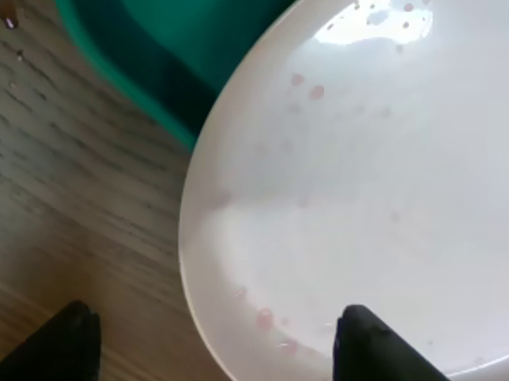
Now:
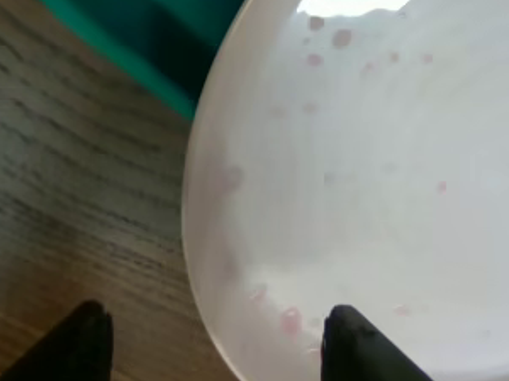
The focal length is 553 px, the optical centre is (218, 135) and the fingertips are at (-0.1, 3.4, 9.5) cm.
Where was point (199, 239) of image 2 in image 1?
[192, 245]
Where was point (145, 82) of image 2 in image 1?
[155, 116]
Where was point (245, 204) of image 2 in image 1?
[231, 219]
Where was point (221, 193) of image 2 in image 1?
[212, 209]
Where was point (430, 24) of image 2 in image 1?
[390, 85]
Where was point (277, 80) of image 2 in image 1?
[263, 122]
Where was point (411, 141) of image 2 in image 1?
[371, 177]
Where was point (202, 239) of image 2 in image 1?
[194, 245]
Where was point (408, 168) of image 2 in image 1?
[366, 200]
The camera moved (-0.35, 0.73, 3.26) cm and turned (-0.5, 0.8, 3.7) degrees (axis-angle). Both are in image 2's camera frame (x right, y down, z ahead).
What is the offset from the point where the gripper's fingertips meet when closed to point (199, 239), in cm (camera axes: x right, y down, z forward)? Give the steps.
Same point in image 1: (192, 245)
Lens distortion: small
Without the rotation = (192, 245) rotated by (0.5, -0.8, -3.7) degrees = (191, 242)
Disparity in x = 191 - 199 = -8 px, too small to triangulate
Estimated depth ~ 12.9 cm
Right of the camera = (x - centre x) * depth / focal length = (199 - 218) * 12.9 / 553 = -0.4 cm
Down from the camera = (y - centre y) * depth / focal length = (239 - 135) * 12.9 / 553 = 2.4 cm
Offset = (right, down, depth) - fingertips = (-0.4, 2.4, 12.9) - (-0.1, 3.4, 9.5) = (-0.3, -1.0, 3.4) cm
Between the fingers? no
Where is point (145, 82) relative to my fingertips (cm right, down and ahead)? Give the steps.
Same point in image 1: (155, 116)
Lens distortion: small
Without the rotation = (155, 116) rotated by (0.5, -0.8, -3.7) degrees = (146, 115)
Disparity in y = 115 - 82 = 33 px
Pixels from centre = 115 - 135 = -20 px
Depth = (focal length * move down - pixels from centre * move ahead) / disparity = (553 * 0.73 - (-20) * 3.26) / 33 = (403.69 - (-65.2)) / 33 = 468.89 / 33 = 14.2 cm
Right of the camera = (x - centre x) * depth / focal length = (145 - 218) * 14.2 / 553 = -1.9 cm
Down from the camera = (y - centre y) * depth / focal length = (82 - 135) * 14.2 / 553 = -1.4 cm
Offset = (right, down, depth) - fingertips = (-1.9, -1.4, 14.2) - (-0.1, 3.4, 9.5) = (-1.8, -4.8, 4.7) cm
Between the fingers? no
